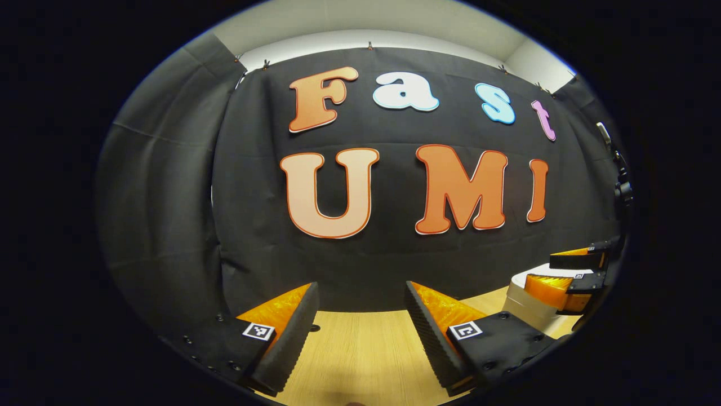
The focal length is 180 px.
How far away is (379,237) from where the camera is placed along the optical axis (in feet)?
1.664

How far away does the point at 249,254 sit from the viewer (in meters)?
0.493

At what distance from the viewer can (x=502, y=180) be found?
1.572 feet

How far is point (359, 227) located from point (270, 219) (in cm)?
28.3

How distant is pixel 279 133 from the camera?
52.4 cm

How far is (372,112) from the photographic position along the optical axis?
0.504 metres

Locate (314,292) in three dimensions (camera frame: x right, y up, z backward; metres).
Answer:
(-0.037, -0.079, -0.128)

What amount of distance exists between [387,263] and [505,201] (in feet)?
1.578

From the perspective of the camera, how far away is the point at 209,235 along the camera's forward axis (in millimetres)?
406

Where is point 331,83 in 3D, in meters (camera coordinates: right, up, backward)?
(-0.105, 0.517, -0.517)

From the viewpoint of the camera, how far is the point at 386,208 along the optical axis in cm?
50.2

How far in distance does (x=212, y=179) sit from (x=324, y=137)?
0.421 metres

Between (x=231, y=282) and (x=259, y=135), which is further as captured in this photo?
(x=259, y=135)

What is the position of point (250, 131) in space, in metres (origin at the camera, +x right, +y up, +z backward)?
(-0.386, 0.304, -0.504)

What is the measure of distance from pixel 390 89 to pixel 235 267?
87.5 cm

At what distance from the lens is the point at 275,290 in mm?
523

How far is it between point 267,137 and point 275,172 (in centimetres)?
15.4

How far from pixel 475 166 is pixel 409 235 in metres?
0.334

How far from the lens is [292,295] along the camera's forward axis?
11.2 cm
